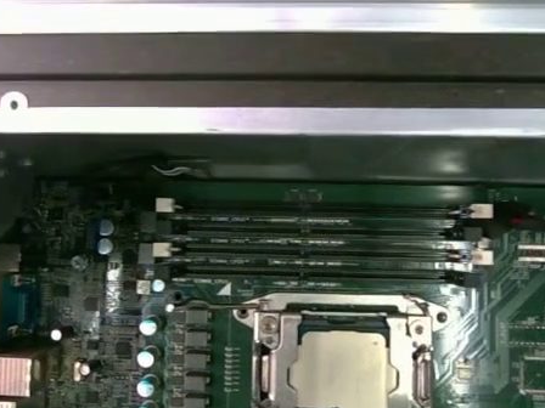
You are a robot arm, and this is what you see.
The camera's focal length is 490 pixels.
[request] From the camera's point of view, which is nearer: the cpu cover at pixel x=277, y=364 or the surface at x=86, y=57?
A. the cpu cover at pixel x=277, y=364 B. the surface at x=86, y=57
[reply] B
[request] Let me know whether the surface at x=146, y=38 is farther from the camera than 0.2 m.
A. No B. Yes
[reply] A
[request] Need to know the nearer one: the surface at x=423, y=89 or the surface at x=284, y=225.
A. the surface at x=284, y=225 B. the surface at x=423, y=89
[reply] B
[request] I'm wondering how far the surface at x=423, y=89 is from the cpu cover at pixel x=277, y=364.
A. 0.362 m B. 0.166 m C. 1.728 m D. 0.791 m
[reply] B
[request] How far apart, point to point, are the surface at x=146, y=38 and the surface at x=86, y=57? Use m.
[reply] 0.012 m
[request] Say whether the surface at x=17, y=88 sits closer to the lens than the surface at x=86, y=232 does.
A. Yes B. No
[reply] A
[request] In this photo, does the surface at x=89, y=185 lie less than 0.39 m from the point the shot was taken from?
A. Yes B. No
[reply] A
